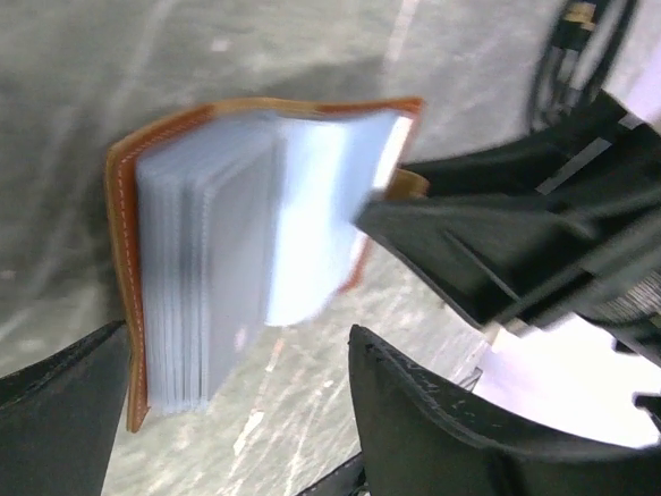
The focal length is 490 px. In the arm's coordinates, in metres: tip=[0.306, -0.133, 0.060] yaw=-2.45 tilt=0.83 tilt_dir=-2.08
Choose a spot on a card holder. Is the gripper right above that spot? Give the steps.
Card holder: at (209, 292)
Going straight down, the gripper lands at: (199, 305)
Gap right in the picture ≈ 0.003 m
Gap up in the picture ≈ 0.004 m
Picture right, in the arm's axes = (cos(yaw), sin(yaw)) = (cos(-2.45), sin(-2.45)) = (-0.770, -0.638)
Picture up, in the arm's axes = (-sin(yaw), cos(yaw)) = (0.638, -0.770)
Move = gap right × picture right + gap up × picture up = 0.003 × (-0.770, -0.638) + 0.004 × (0.638, -0.770) = (0.000, -0.005) m
Target = tip + move = (0.306, -0.133) + (0.000, -0.005) = (0.306, -0.138) m
Length of the move = √(0.000² + (-0.005)²) = 0.005 m
Lined up (within 0.02 m)? 0.005 < 0.02, so yes
